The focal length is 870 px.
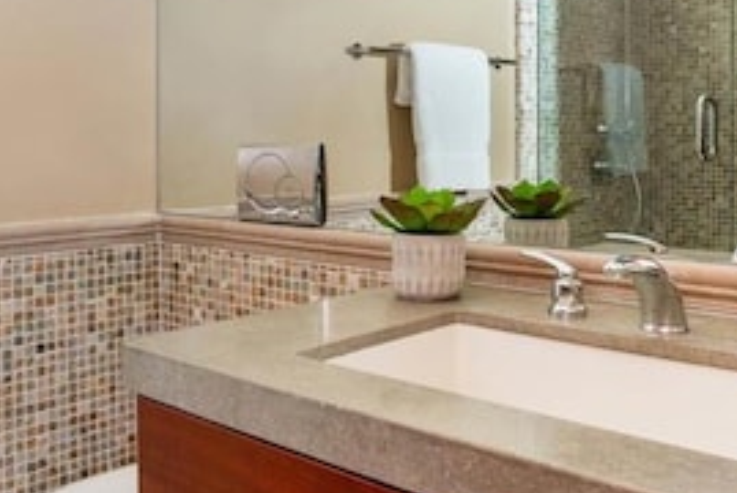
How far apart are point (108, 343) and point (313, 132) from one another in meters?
0.66

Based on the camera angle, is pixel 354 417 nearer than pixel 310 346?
Yes

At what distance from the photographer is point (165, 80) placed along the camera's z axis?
6.53 ft

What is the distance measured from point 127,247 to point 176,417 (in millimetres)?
1010

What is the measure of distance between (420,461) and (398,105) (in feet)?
3.66

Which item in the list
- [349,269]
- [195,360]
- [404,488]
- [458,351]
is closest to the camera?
[404,488]

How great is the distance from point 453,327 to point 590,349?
20 cm

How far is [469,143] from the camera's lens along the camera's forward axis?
168 cm

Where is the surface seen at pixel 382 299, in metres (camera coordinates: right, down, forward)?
(0.02, 0.08, 1.38)

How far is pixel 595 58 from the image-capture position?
4.84ft

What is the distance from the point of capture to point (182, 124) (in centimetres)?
200

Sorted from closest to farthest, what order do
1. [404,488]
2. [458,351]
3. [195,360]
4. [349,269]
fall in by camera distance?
1. [404,488]
2. [195,360]
3. [458,351]
4. [349,269]

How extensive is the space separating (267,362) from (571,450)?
375 mm

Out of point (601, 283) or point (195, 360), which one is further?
point (601, 283)

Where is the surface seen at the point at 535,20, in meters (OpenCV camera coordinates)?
(0.30, -0.42, 1.59)

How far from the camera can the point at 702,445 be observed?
1.07 metres

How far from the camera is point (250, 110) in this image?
1.97m

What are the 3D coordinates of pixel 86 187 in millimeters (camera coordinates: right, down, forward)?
(-624, -131, 1866)

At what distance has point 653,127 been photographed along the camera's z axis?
1.38 meters

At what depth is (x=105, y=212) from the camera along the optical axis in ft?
6.28

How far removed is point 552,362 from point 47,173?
114 cm

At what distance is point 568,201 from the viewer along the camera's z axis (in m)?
1.50

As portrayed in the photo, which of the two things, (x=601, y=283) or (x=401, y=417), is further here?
(x=601, y=283)
